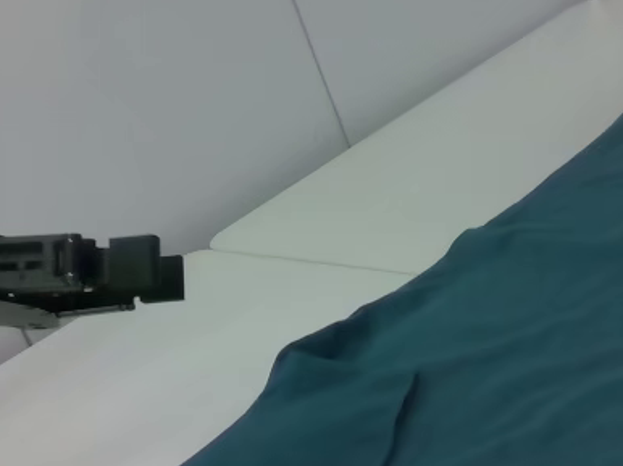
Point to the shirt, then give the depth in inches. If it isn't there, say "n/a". (554, 381), 19 in
